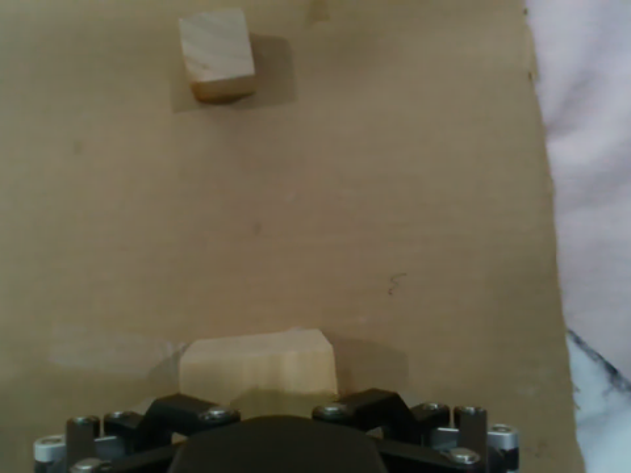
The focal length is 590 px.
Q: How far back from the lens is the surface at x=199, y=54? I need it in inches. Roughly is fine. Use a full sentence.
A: The photo places the surface at x=199, y=54 at a depth of 10 inches.
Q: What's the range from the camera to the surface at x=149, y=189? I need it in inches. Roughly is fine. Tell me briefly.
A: The surface at x=149, y=189 is at a depth of 11 inches.
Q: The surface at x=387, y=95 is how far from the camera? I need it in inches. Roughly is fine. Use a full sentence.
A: The camera's distance to the surface at x=387, y=95 comes out to 12 inches.
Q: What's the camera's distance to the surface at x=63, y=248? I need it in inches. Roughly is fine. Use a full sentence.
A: The distance from the camera to the surface at x=63, y=248 is 11 inches.
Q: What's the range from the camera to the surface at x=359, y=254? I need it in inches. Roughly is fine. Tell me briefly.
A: The surface at x=359, y=254 is at a depth of 11 inches.
